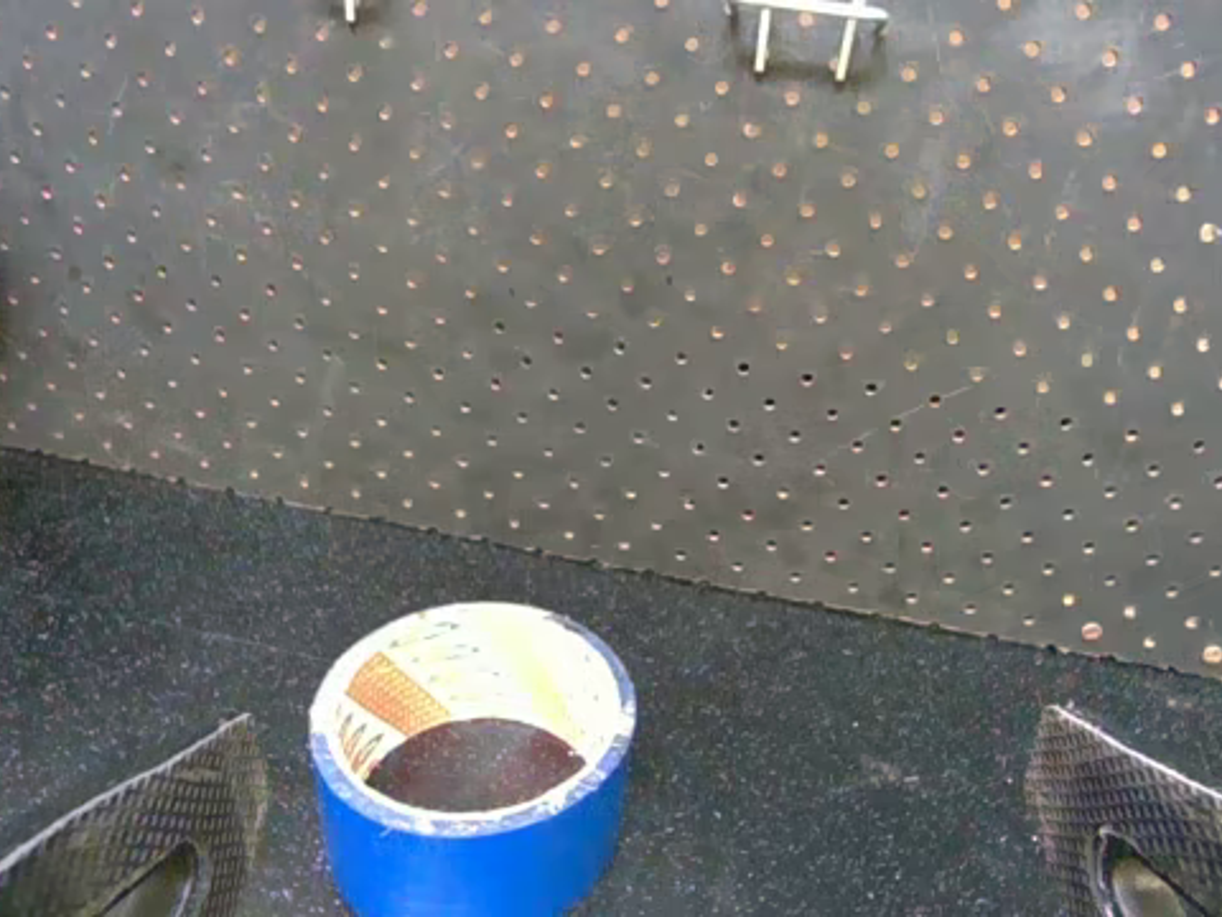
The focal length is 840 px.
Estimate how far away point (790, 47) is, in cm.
28.8
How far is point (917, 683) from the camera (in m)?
0.335
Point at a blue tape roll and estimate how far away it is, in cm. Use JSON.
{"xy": [510, 862], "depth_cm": 20.8}
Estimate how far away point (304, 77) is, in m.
0.320
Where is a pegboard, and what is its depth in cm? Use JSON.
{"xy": [955, 342], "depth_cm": 31.9}
